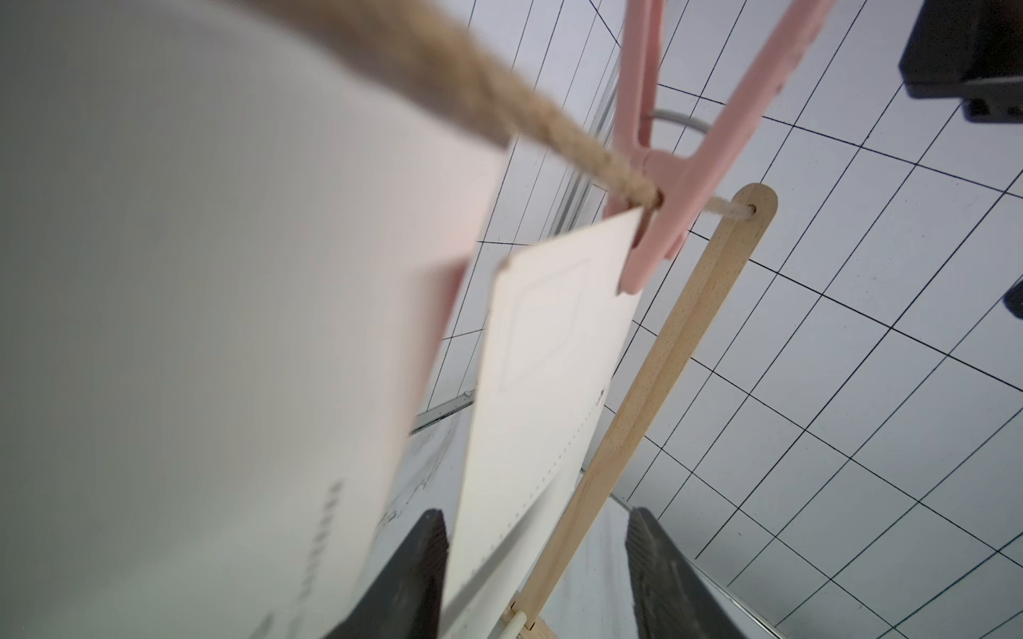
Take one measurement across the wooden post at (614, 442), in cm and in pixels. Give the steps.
Physical size ≈ 43.1 cm
Edges: (516, 611), (766, 186)
Apparent size = √((766 − 516)² + (611 − 186)²) = 493 px
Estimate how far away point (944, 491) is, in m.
0.436
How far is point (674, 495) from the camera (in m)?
0.618
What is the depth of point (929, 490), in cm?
44.4
